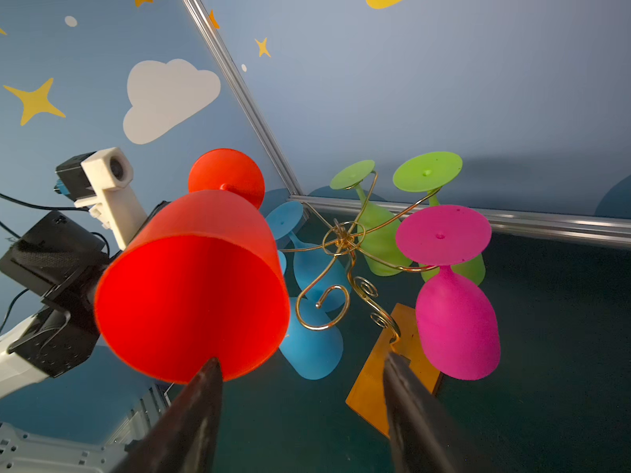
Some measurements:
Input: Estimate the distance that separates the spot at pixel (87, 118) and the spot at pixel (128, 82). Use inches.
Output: roughly 5.1 in
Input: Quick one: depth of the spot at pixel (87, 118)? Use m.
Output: About 0.575 m.
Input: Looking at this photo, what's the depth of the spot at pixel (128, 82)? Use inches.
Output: Looks like 24.2 in.
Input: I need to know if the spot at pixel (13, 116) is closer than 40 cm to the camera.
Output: no
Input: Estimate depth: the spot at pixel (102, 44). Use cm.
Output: Roughly 56.9 cm.
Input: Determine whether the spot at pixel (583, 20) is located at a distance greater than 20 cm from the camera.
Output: yes
